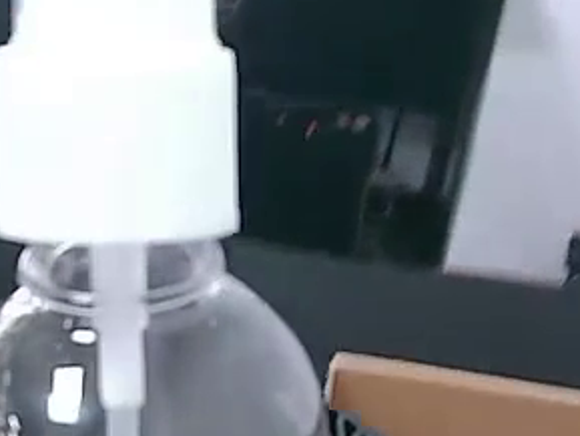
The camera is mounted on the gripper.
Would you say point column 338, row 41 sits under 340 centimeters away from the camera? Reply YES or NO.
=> YES
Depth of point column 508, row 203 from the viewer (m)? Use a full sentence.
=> Point column 508, row 203 appears at a camera distance of 1.762 meters.
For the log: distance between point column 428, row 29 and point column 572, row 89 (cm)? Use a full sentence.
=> The estimated distance from point column 572, row 89 to point column 428, row 29 is 26.9 centimeters.
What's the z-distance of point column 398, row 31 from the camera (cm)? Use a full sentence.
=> Looking through the camera, point column 398, row 31 is about 163.3 centimeters away.
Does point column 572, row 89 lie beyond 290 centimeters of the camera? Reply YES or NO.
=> NO
